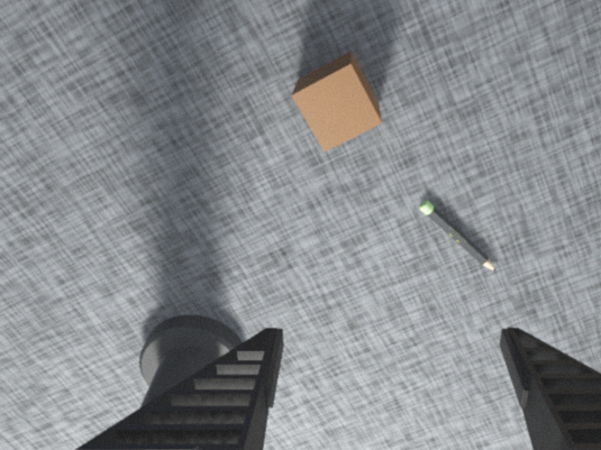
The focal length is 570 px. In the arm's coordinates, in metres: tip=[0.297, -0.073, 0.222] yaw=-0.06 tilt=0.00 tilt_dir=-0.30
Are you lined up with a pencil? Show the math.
Pencil: at (455, 233)
Spot straight below the gripper: (372, 112)
Gap right in the image ≈ 0.068 m
Gap up in the image ≈ -0.107 m
Image right, in the arm's axes = (cos(yaw), sin(yaw)) = (cos(-0.06), sin(-0.06)) = (0.998, -0.060)
Image up, in the arm's axes = (-sin(yaw), cos(yaw)) = (0.060, 0.998)
Move = gap right × image right + gap up × image up = 0.068 × (0.998, -0.060) + (-0.107) × (0.060, 0.998) = (0.061, -0.111) m
Goal = tip + move = (0.297, -0.073) + (0.061, -0.111) = (0.358, -0.184) m
Length of the move = √(0.061² + (-0.111)²) = 0.127 m
Lined up (within 0.02 m)? 0.127 ≥ 0.02, so no
